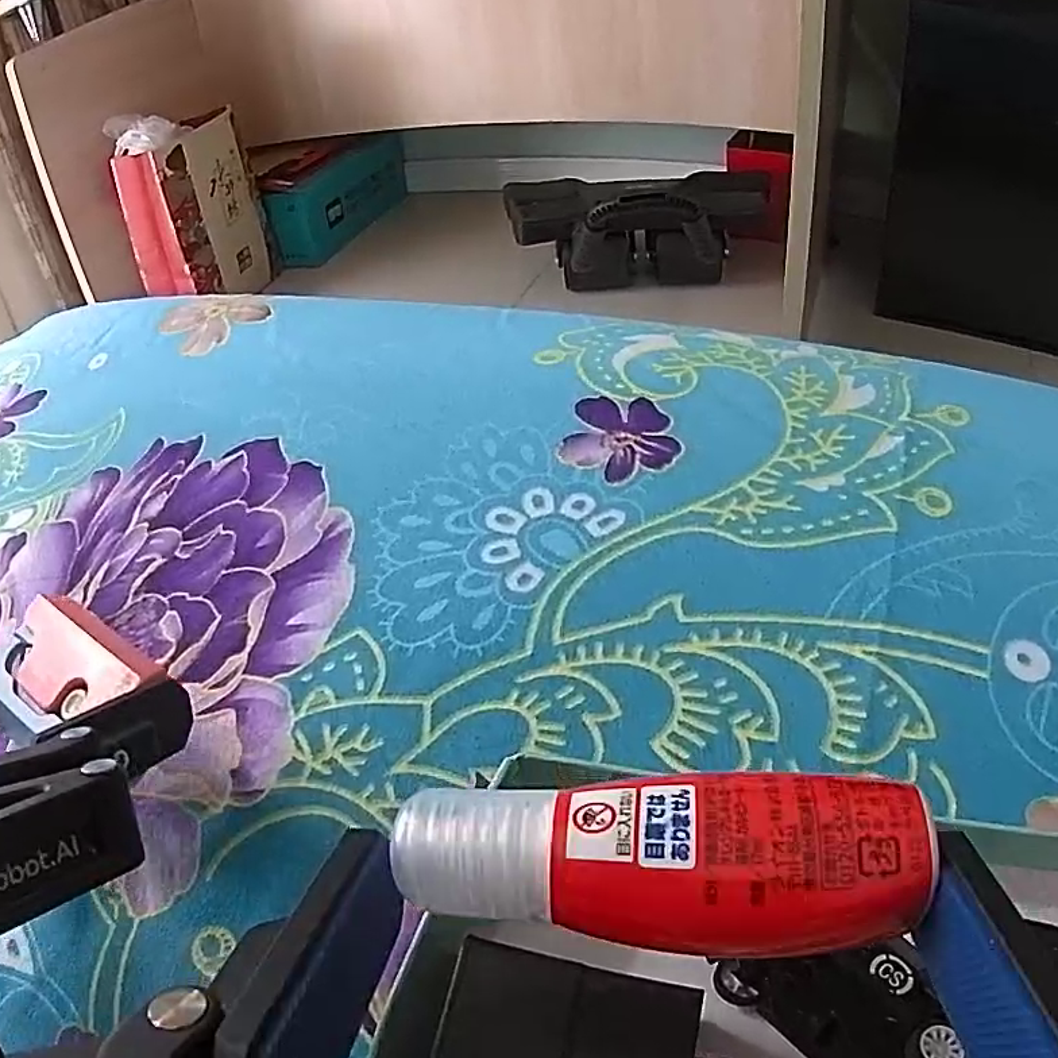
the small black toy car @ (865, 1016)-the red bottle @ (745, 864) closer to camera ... The red bottle.
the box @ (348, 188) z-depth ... 138cm.
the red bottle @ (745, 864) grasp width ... 2cm.
